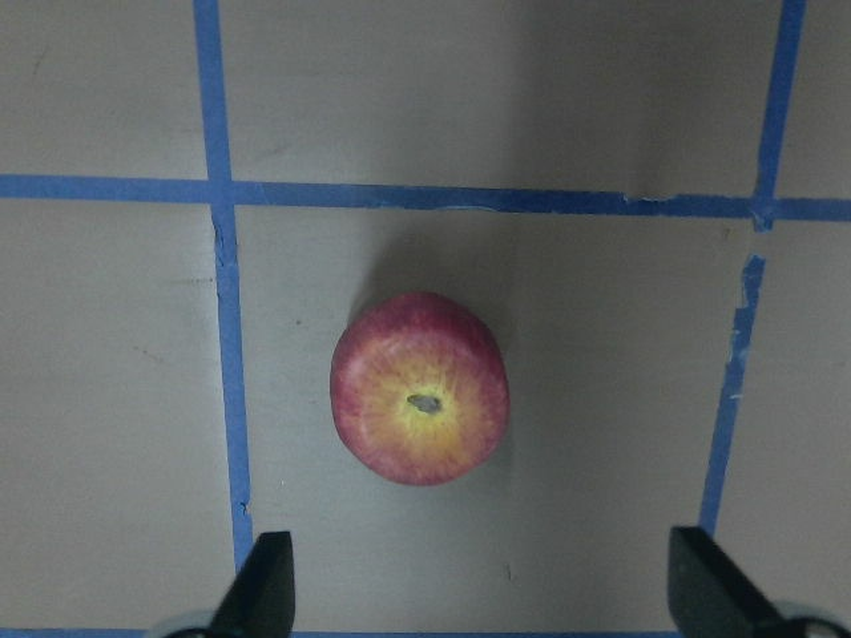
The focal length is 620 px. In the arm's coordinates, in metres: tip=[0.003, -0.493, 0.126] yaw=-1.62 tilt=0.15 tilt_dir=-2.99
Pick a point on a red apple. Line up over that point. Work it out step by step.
Red apple: at (418, 371)
Going straight down, the gripper lands at: (456, 421)
Gap right in the picture ≈ -0.014 m
Gap up in the picture ≈ 0.020 m
Picture right, in the arm's axes = (cos(yaw), sin(yaw)) = (cos(-1.62), sin(-1.62)) = (-0.049, -0.999)
Picture up, in the arm's axes = (-sin(yaw), cos(yaw)) = (0.999, -0.049)
Move = gap right * picture right + gap up * picture up = -0.014 * (-0.049, -0.999) + 0.020 * (0.999, -0.049) = (0.021, 0.013) m
New position = tip + move = (0.003, -0.493) + (0.021, 0.013) = (0.024, -0.480) m
Length of the move = sqrt(0.021^2 + 0.013^2) = 0.025 m
Already lined up (within 0.02 m)? 0.025 >= 0.02, so no
